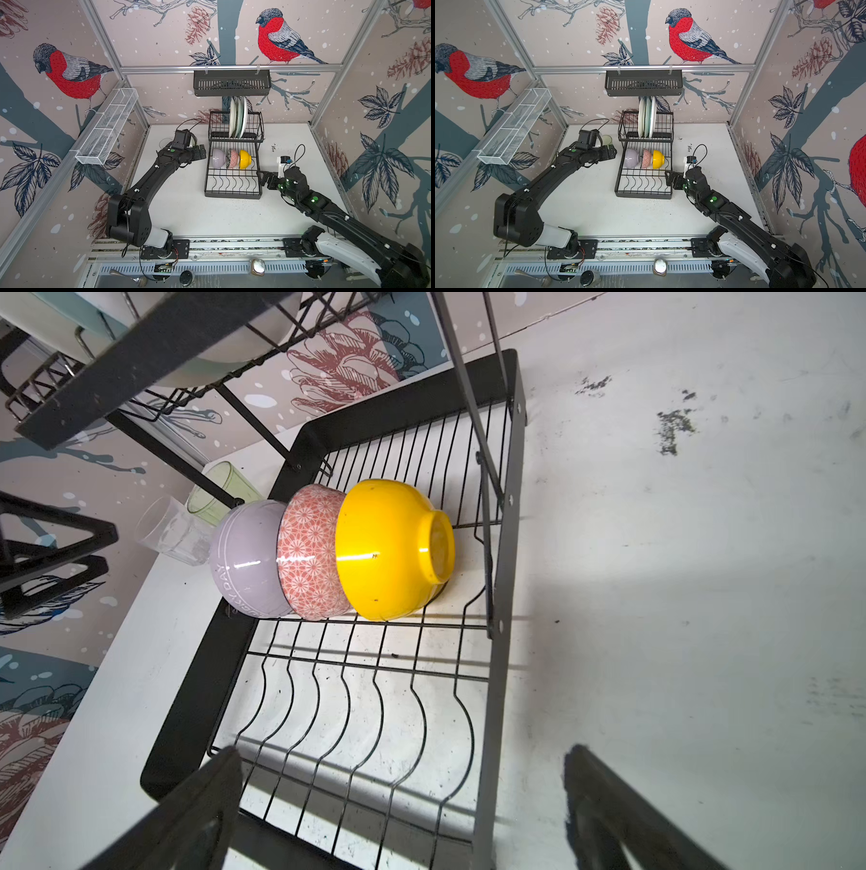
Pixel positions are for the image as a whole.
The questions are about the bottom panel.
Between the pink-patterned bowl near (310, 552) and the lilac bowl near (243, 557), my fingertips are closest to the pink-patterned bowl.
